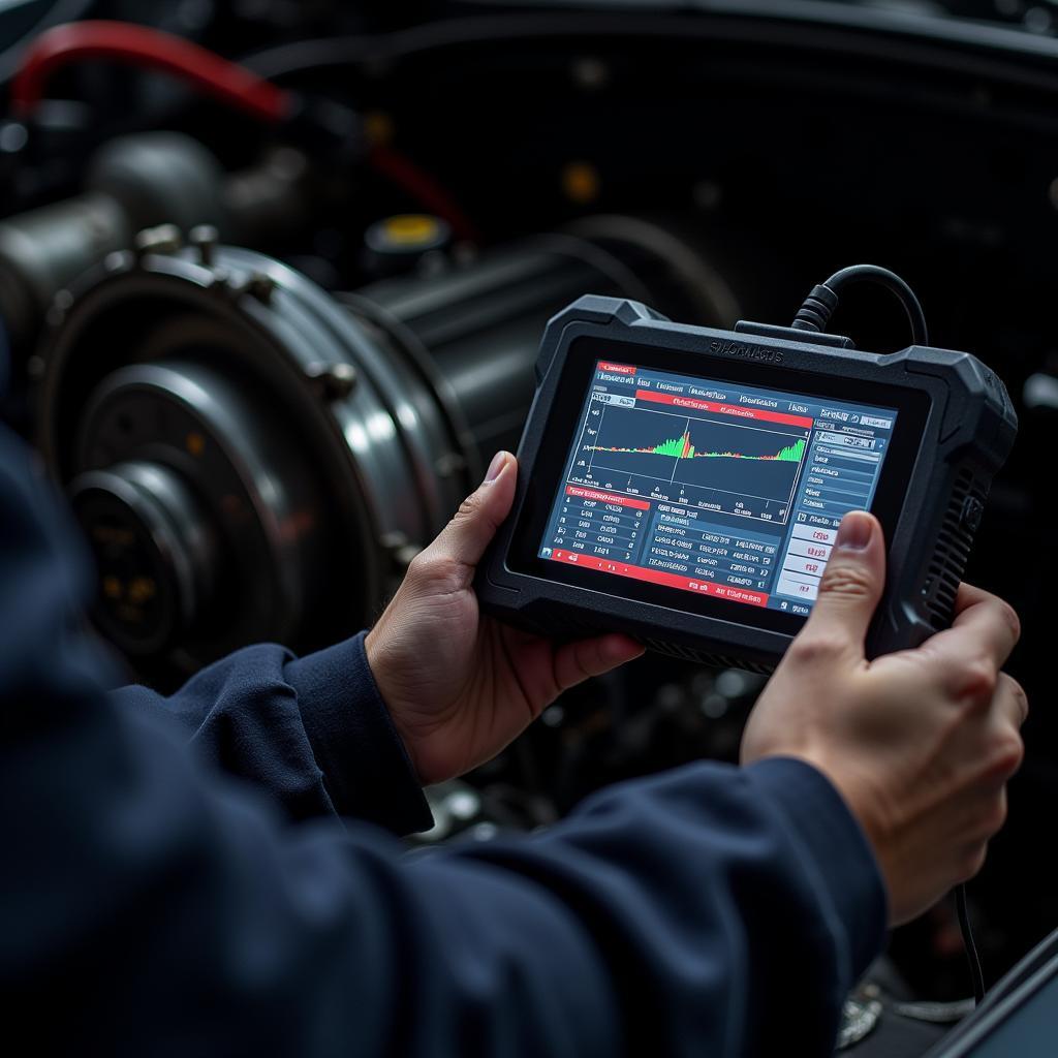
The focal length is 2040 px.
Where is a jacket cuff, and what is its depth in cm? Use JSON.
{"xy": [830, 854], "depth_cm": 74.9}
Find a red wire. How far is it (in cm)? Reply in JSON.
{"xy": [205, 81], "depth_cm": 154.5}
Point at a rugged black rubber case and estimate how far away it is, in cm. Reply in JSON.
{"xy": [911, 541], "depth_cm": 85.9}
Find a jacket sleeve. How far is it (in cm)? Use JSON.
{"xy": [297, 732], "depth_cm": 94.8}
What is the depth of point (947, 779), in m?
0.799
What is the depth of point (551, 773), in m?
1.347
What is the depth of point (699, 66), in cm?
142.7
